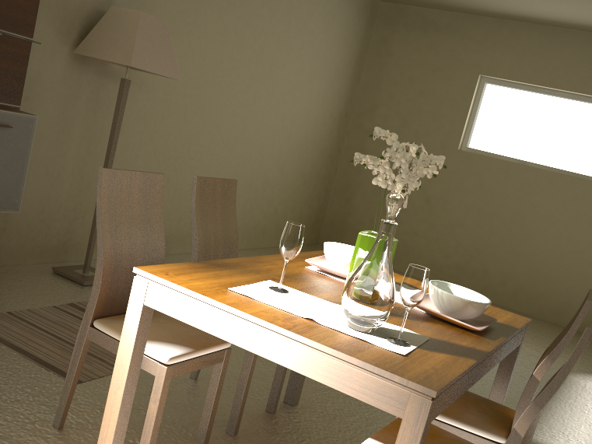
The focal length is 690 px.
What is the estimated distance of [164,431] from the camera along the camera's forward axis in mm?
2814

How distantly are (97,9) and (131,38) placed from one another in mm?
505

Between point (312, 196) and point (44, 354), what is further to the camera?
point (312, 196)

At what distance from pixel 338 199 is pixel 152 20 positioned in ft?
14.5

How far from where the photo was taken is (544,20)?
712cm

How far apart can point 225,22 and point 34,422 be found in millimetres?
3972

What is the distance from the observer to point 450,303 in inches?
96.1

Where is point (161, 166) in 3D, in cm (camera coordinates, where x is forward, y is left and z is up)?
(554, 108, 44)

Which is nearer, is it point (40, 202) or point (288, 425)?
point (288, 425)

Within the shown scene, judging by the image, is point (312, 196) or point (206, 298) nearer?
point (206, 298)

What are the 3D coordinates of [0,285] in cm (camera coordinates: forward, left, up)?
(407, 176, -38)

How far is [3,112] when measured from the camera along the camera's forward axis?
3.68 metres

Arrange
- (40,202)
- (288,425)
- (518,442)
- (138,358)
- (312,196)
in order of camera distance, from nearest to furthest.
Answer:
(518,442) < (138,358) < (288,425) < (40,202) < (312,196)

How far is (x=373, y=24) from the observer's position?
8.15m

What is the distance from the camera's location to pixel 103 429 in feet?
7.23

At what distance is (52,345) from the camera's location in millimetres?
3378

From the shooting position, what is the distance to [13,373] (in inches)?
117

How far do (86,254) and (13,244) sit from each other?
464 mm

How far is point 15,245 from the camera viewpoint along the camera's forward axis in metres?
4.48

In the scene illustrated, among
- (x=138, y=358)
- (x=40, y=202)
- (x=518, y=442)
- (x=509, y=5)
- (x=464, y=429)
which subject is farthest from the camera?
(x=509, y=5)

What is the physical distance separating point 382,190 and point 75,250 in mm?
4178

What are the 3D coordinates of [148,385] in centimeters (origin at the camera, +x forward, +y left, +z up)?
(322, 69, -77)

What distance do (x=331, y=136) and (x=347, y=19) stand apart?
132 cm
